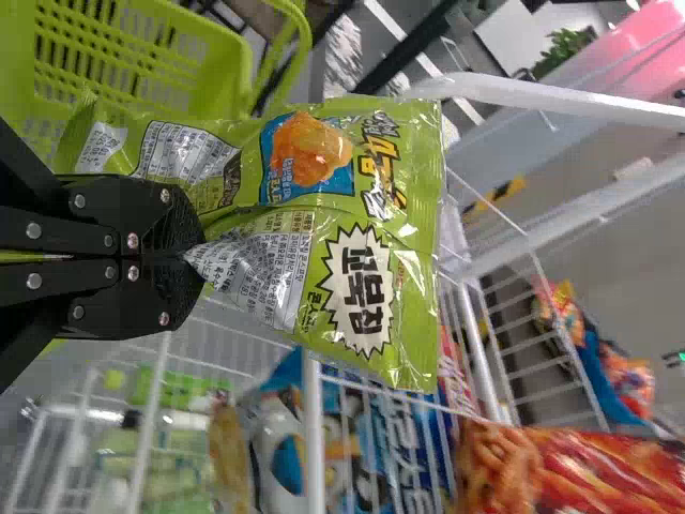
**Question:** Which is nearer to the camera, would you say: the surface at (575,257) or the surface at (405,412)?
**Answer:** Comparing the surface at (575,257) with the surface at (405,412), the nearer to the camera is the surface at (405,412).

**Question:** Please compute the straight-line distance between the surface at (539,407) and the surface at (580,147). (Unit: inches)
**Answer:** The surface at (539,407) and the surface at (580,147) sit about 50 inches from each other.

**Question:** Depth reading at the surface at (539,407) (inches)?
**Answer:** The surface at (539,407) appears at a camera distance of 38 inches.

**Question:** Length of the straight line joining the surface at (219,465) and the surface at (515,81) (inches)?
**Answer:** A string stretched from the surface at (219,465) to the surface at (515,81) would measure 19 inches.

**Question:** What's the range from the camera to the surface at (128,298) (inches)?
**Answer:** The camera is separated from the surface at (128,298) by 5 inches.

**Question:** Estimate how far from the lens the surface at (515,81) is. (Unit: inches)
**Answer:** The surface at (515,81) has a depth from the camera of 13 inches.

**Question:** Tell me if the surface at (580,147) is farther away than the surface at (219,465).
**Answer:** yes

